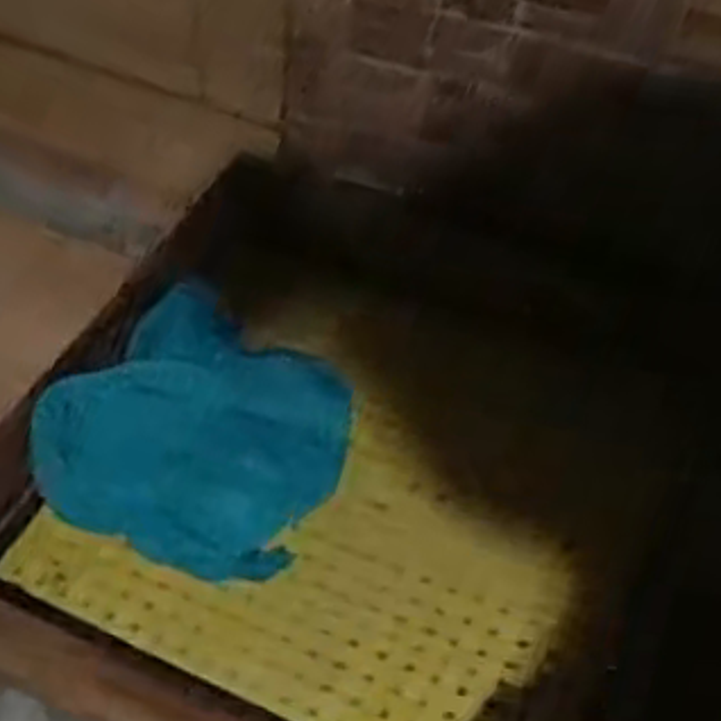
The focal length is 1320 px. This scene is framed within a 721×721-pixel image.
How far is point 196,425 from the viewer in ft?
3.296

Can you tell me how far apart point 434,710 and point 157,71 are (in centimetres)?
82.5

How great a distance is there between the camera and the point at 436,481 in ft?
3.382

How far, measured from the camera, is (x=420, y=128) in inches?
43.69

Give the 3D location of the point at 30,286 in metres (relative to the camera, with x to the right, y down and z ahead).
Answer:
(-0.328, -0.072, 1.306)

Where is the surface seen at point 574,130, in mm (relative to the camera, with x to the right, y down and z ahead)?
(166, -177, 1053)

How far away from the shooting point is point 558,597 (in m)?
0.977

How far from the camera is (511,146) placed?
109.6 centimetres

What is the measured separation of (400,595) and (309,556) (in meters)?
0.076

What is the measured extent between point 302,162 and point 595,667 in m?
0.492

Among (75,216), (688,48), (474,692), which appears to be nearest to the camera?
(474,692)

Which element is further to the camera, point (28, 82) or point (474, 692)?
point (28, 82)

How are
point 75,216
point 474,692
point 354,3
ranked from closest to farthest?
point 474,692 < point 354,3 < point 75,216

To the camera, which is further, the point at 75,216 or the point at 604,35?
the point at 75,216

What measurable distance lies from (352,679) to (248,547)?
13.6 centimetres

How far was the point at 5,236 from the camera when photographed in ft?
4.274

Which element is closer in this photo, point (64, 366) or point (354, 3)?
point (64, 366)

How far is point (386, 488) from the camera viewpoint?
1.022 m

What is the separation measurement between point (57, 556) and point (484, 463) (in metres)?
0.360

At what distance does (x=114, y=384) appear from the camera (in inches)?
39.24

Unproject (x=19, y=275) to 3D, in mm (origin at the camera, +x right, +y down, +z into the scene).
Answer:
(-338, -83, 1301)

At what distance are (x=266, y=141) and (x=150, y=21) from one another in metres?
0.174

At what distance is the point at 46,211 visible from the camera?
1304 mm
